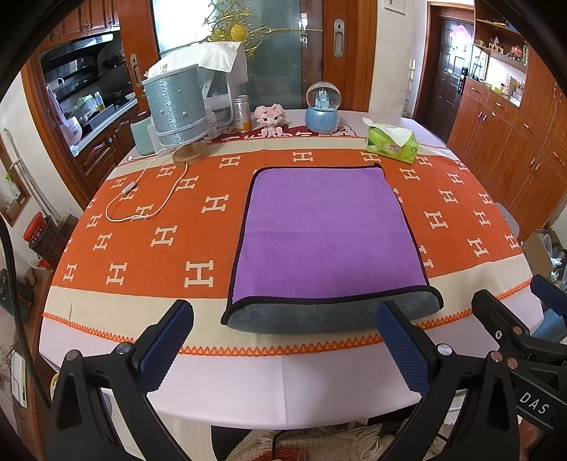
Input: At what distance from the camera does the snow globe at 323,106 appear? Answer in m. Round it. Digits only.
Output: 0.52
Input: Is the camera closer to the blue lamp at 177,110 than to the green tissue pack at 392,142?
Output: Yes.
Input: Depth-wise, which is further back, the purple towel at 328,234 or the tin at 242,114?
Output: tin
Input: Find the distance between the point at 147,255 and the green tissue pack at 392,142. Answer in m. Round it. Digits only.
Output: 0.58
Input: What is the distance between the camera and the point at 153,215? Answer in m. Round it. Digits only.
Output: 0.39
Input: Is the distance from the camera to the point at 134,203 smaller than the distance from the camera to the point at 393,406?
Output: No.
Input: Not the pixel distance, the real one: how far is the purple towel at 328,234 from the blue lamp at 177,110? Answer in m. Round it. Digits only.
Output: 0.40
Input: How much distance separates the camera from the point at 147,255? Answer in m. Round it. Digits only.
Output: 0.33
